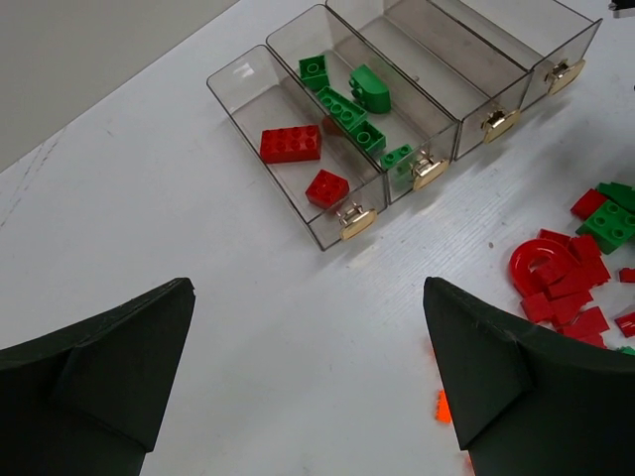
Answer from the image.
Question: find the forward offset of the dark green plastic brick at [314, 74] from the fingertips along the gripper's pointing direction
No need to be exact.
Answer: Still 0.35 m.

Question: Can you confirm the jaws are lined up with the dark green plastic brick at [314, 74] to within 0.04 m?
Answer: No

